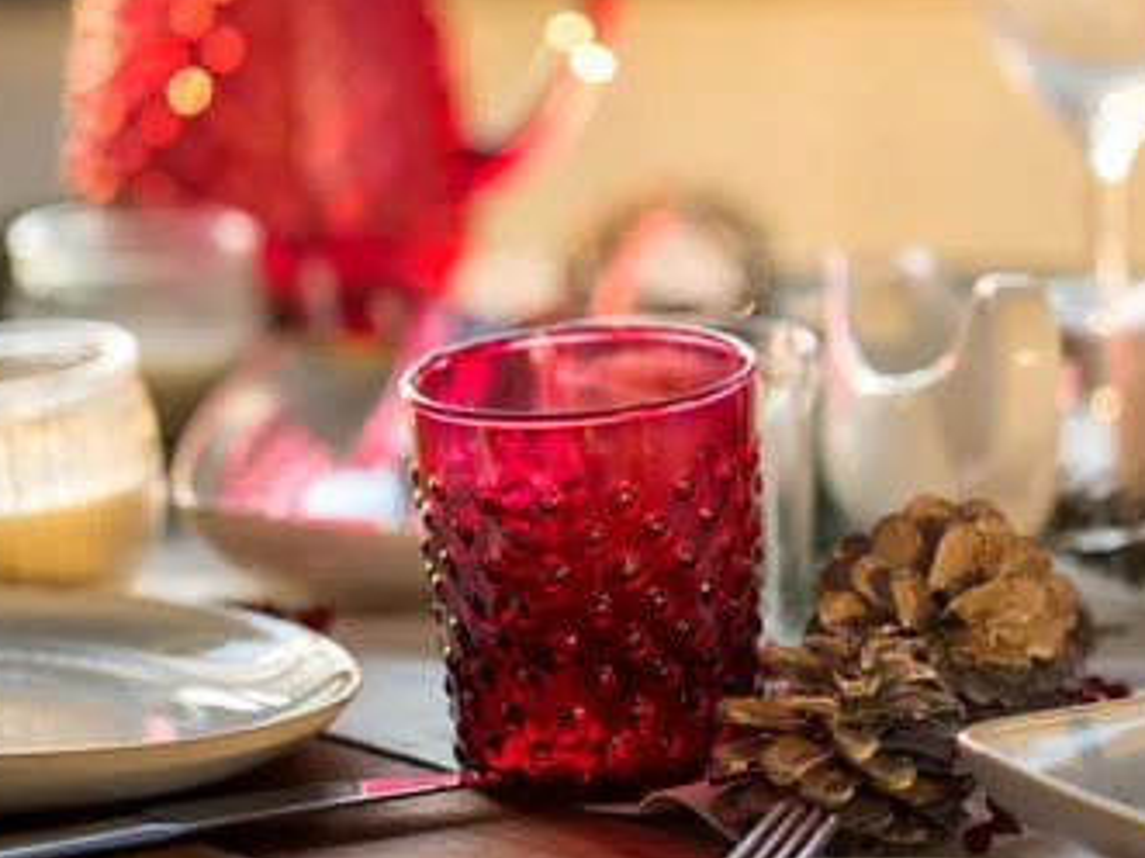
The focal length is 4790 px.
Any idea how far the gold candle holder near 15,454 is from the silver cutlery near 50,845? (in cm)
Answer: 23 cm
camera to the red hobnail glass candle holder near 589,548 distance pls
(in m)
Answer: 1.09 m
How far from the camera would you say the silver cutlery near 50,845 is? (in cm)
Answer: 105 cm
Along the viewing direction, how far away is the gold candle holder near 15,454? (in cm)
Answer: 126 cm
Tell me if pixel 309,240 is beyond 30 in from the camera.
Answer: yep
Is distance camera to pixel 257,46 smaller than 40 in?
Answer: nope
